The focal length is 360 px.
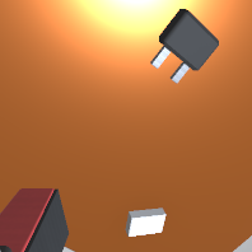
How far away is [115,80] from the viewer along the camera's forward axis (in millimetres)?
290

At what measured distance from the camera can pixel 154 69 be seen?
29.4 cm

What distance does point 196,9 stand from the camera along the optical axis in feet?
0.917

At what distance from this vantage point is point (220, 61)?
1.005ft

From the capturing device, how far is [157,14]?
0.274 metres

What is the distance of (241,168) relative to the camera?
375mm

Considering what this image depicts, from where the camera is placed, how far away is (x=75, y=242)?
36.0 centimetres

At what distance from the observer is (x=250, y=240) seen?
1.522m
